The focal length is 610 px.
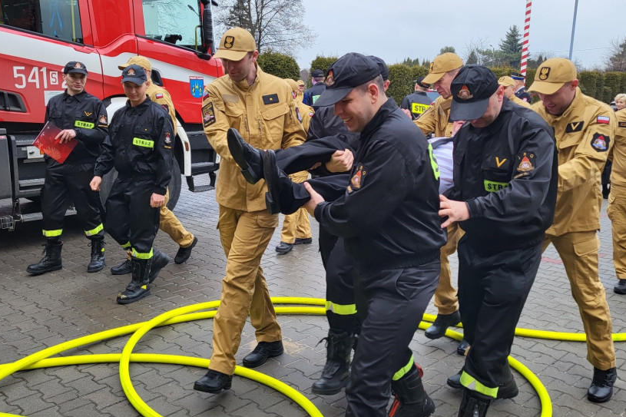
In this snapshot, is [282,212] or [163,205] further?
[163,205]

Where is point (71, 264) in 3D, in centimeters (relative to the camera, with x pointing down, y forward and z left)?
(62, 672, 265)

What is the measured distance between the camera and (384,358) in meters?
2.68

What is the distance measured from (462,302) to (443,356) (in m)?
1.11

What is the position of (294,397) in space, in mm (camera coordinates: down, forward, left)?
(1143, 3652, 111)

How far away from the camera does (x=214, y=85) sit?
4.03 metres

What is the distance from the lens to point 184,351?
14.7 ft

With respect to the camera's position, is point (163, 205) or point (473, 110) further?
point (163, 205)

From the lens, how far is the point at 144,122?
18.4 ft

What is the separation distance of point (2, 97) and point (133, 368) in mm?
4324

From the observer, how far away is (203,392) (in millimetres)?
3849

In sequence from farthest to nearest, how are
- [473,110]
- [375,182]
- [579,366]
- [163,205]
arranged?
[163,205] → [579,366] → [473,110] → [375,182]

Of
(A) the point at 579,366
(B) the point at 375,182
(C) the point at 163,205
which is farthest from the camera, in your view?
(C) the point at 163,205

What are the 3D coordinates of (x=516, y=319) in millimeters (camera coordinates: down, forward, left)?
(587, 3161, -1072)

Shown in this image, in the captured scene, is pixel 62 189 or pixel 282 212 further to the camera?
pixel 62 189

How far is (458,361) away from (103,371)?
251 centimetres

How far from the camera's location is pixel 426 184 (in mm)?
2708

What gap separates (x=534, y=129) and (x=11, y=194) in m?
6.04

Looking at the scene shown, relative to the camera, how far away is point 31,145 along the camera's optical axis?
7.11m

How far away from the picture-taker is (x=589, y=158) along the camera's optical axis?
11.6 feet

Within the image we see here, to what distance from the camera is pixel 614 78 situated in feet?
104

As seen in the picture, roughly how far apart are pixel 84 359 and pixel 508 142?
10.2 feet

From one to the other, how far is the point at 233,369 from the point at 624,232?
4409 millimetres
